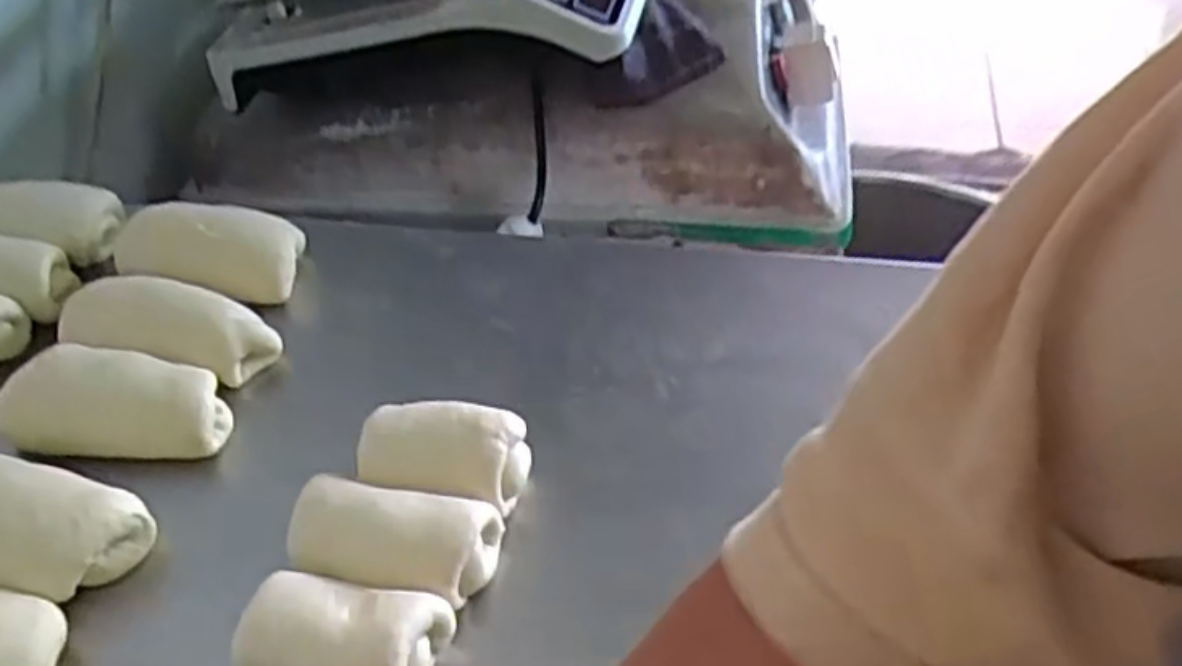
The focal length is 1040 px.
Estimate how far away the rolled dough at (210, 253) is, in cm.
62.3
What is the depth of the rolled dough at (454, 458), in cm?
49.8
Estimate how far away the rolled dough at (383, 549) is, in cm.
46.1
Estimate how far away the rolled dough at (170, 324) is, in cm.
57.3
